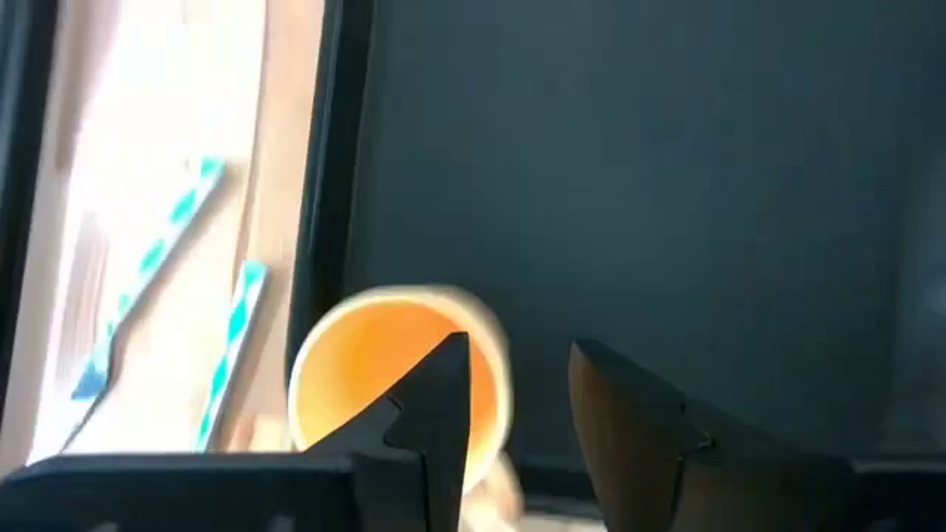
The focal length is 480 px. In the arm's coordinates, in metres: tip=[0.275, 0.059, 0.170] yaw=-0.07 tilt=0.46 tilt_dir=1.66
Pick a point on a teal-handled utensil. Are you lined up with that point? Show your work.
Teal-handled utensil: pixel (90, 389)
Spot straight below the gripper: (519, 334)
Gap right in the image ≈ -0.261 m
Gap up in the image ≈ -0.033 m
Image right, in the arm's axes = (cos(yaw), sin(yaw)) = (cos(-0.07), sin(-0.07)) = (0.998, -0.070)
Image up, in the arm's axes = (-sin(yaw), cos(yaw)) = (0.070, 0.998)
Move = gap right * image right + gap up * image up = -0.261 * (0.998, -0.070) + (-0.033) * (0.070, 0.998) = (-0.263, -0.015) m
Target = tip + move = (0.275, 0.059) + (-0.263, -0.015) = (0.012, 0.044) m
Length of the move = sqrt((-0.263)^2 + (-0.015)^2) = 0.263 m
Lined up (within 0.02 m)? 0.263 >= 0.02, so no
